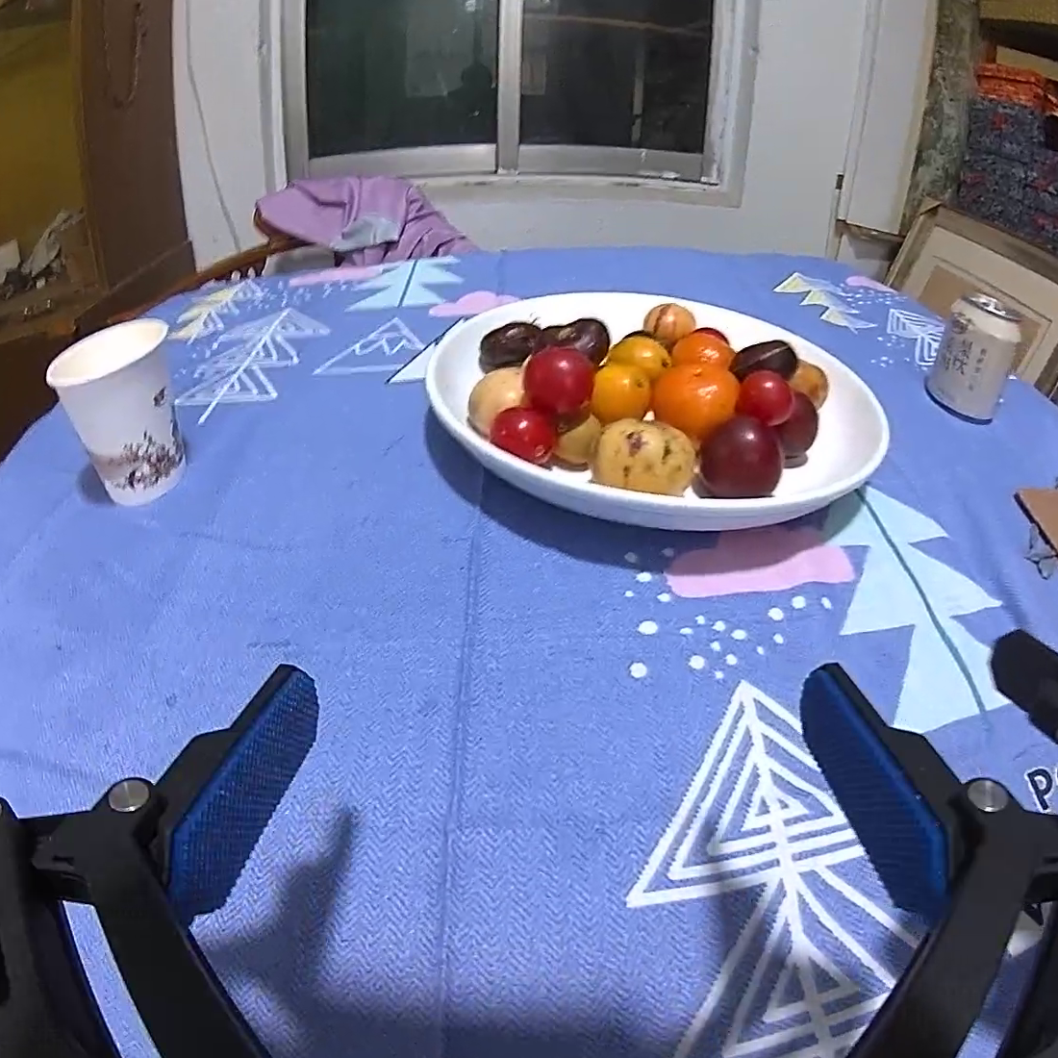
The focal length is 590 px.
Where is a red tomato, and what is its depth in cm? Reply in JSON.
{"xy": [767, 391], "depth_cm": 26.1}
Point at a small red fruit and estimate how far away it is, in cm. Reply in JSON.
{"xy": [520, 431], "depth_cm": 25.7}
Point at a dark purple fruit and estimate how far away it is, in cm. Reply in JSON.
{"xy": [740, 457], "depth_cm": 24.8}
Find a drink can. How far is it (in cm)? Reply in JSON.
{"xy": [980, 340], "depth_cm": 34.1}
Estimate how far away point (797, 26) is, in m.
1.01
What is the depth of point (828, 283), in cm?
58.3
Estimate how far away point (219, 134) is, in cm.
101.4
